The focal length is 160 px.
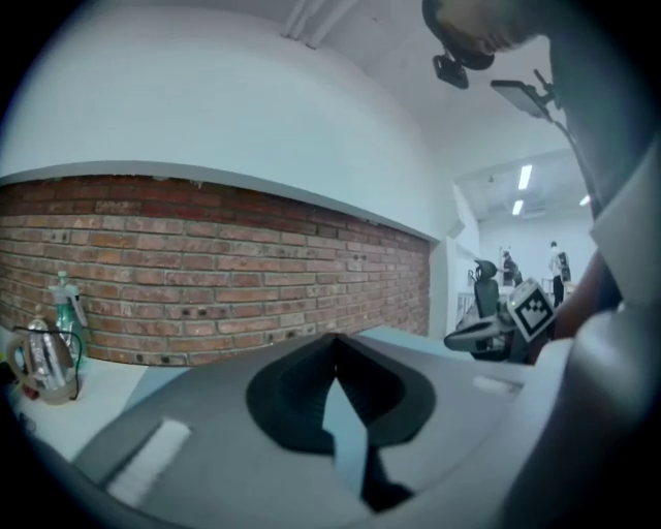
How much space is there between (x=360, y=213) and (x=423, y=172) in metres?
1.229

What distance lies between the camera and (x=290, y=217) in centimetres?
65.8

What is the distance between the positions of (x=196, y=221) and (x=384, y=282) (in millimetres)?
1064

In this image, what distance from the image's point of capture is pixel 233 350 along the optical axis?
18.52 inches

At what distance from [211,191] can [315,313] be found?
0.662m

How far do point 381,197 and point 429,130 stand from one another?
6.333 ft

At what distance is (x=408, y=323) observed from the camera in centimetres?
121.6

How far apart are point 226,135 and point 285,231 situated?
42.5 centimetres

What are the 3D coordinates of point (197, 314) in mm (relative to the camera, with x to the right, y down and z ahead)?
(-458, 181, 417)

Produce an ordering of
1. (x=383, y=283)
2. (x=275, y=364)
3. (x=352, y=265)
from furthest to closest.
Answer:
(x=383, y=283) > (x=352, y=265) > (x=275, y=364)

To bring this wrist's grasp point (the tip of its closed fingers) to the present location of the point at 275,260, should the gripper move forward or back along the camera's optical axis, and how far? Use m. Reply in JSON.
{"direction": "forward", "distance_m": 0.494}

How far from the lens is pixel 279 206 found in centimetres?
62.9

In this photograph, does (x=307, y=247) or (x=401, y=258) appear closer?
(x=307, y=247)

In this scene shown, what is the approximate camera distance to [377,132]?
2.977 feet

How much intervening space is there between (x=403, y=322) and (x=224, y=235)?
131.1cm

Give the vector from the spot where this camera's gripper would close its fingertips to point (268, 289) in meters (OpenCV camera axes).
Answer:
(-0.261, 0.058, 0.466)

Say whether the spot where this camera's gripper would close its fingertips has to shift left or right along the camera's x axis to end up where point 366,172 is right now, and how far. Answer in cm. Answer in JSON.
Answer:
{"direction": "right", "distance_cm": 17.3}

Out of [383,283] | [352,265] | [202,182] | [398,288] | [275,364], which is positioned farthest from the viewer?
[398,288]

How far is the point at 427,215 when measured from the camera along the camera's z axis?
1295mm

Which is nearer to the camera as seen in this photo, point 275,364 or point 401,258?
point 275,364

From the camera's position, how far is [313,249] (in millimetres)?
717

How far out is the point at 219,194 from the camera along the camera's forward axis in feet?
1.588

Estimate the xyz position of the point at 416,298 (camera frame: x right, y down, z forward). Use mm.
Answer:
(787, 347, 1348)

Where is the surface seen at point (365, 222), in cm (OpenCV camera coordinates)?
(20.2, -24.4, 95.7)

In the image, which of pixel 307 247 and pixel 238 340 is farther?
pixel 307 247

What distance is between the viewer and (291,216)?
0.662 m

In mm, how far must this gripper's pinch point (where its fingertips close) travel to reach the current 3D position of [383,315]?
1001
